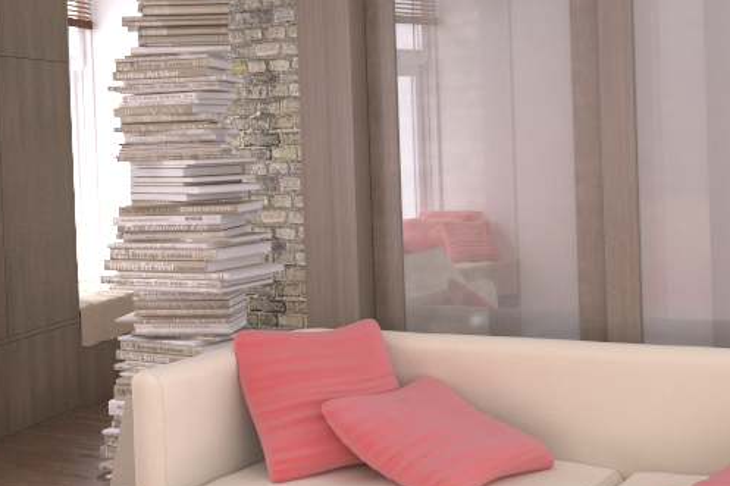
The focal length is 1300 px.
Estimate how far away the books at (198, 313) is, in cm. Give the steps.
Edge pixels: (137, 317), (248, 309)
Actual size ≈ 46.5 cm
Apparent size = sqrt((248 - 137)^2 + (317 - 309)^2) = 111 px
Depth = focal length * actual size / apparent size = 1300 * 46.5 / 111 = 544.6 cm
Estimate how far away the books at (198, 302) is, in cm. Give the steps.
Edge pixels: (134, 304), (248, 300)
Actual size ≈ 47.4 cm
Apparent size = sqrt((248 - 134)^2 + (304 - 300)^2) = 114 px
Depth = focal length * actual size / apparent size = 1300 * 47.4 / 114 = 540.5 cm
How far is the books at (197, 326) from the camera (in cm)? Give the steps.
Edge pixels: (134, 330), (247, 323)
Actual size ≈ 47.1 cm
Apparent size = sqrt((247 - 134)^2 + (330 - 323)^2) = 113 px
Depth = focal length * actual size / apparent size = 1300 * 47.1 / 113 = 541.9 cm
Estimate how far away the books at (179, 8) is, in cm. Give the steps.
Edge pixels: (139, 9), (228, 6)
Actual size ≈ 37.3 cm
Apparent size = sqrt((228 - 139)^2 + (9 - 6)^2) = 89 px
Depth = focal length * actual size / apparent size = 1300 * 37.3 / 89 = 544.8 cm
